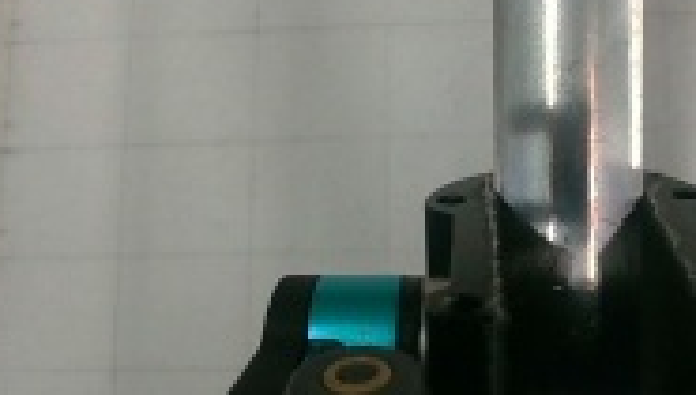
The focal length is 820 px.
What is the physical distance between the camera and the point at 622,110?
9.1cm

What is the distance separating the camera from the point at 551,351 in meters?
0.089

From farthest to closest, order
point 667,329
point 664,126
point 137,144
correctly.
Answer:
point 137,144
point 664,126
point 667,329

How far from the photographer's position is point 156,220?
14.7 cm

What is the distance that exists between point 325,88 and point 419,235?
31 mm

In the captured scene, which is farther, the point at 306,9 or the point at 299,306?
the point at 306,9

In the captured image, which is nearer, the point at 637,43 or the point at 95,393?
the point at 637,43

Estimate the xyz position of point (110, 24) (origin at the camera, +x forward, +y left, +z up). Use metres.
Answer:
(0.156, 0.041, 0.031)

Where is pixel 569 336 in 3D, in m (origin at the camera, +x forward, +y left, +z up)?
(0.089, -0.025, -0.016)

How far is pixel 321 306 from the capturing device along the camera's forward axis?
8.3 cm

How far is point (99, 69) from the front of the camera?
0.507ft

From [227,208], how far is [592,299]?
0.073 metres

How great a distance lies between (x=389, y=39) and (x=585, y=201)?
0.205ft

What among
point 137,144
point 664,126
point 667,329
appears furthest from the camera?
point 137,144

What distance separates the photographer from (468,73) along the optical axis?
13.8cm

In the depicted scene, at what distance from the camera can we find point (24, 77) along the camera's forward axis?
0.517 feet

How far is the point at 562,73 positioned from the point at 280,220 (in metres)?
0.064

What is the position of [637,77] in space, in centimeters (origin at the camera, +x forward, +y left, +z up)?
(9.1, -3.4, 1.4)

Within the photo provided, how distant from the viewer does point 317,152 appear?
5.60 inches

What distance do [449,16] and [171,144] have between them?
5.3 cm

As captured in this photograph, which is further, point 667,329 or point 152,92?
point 152,92

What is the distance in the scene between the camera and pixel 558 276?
90mm

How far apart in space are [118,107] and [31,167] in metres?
0.018
